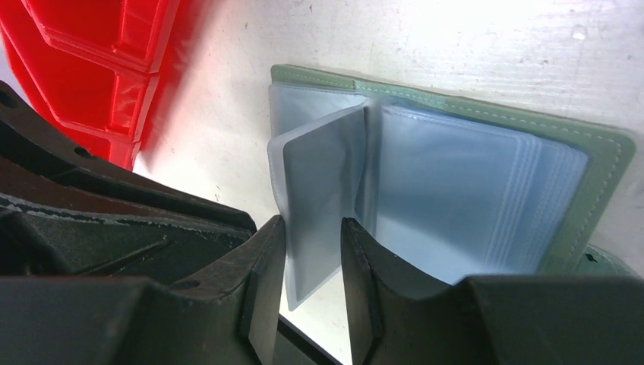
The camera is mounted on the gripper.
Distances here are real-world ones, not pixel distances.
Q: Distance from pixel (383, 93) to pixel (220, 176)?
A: 196 millimeters.
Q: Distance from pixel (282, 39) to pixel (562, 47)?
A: 129 millimeters.
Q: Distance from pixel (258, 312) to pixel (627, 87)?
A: 119 millimeters.
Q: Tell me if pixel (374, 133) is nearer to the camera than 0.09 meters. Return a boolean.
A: False
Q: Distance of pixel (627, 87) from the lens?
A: 93 millimeters.
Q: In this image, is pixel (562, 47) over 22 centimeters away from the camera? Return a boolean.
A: False
